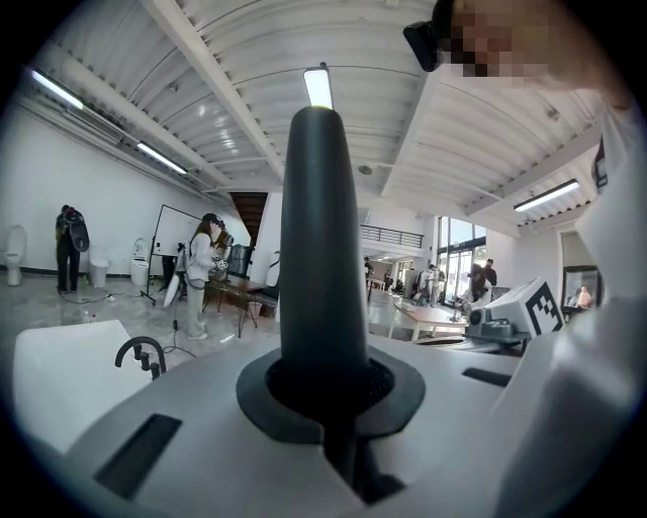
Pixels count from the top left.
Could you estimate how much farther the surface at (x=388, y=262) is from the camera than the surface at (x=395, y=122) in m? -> 3.93 metres
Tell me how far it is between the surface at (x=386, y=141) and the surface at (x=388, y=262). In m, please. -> 4.30 metres
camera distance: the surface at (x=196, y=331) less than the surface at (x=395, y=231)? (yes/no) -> yes
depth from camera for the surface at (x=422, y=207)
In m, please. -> 2.62 metres
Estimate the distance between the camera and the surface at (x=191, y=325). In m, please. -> 1.49 metres
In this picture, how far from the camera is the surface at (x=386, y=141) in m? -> 1.62 metres
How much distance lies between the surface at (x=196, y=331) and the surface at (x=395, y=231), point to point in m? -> 5.82 metres
